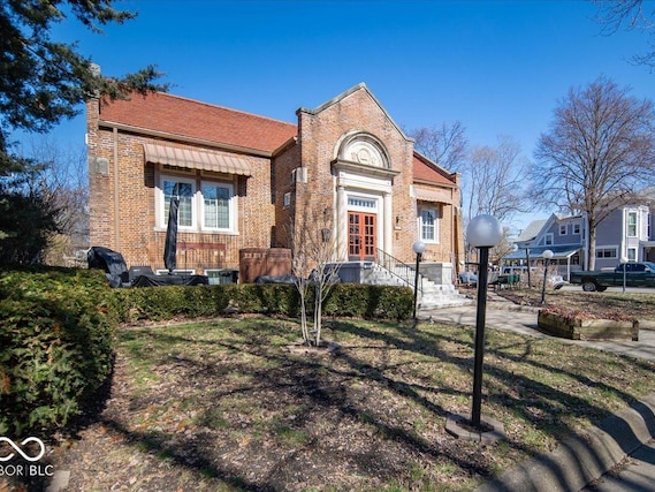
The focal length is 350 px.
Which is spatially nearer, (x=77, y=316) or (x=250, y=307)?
(x=77, y=316)

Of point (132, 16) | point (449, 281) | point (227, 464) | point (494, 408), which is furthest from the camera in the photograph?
point (449, 281)

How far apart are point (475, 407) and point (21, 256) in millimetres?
9514

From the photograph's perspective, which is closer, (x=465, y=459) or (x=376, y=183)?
(x=465, y=459)

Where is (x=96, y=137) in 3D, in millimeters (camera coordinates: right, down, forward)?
(-7685, -3597, 11675)

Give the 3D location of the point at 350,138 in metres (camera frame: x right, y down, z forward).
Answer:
(0.97, -4.52, 14.69)

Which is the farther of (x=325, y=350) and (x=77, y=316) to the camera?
(x=325, y=350)

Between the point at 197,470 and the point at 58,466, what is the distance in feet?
3.49

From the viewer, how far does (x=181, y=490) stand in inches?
94.3

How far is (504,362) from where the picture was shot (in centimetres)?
536

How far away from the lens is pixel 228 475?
2.55 m

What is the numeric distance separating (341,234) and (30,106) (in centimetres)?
1014

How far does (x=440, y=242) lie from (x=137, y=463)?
18384 mm

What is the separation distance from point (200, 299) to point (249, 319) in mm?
1271

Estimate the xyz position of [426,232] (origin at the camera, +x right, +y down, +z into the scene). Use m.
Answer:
(5.46, -0.77, 19.16)

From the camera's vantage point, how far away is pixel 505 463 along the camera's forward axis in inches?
110

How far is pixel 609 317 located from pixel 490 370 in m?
4.72

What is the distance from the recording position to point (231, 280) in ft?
44.7

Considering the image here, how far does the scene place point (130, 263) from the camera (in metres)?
12.1

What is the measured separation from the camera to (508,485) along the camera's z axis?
8.40 feet

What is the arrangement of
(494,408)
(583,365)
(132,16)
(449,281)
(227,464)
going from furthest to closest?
(449,281) → (132,16) → (583,365) → (494,408) → (227,464)

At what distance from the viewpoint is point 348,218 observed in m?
14.9

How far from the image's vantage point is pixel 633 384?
460cm
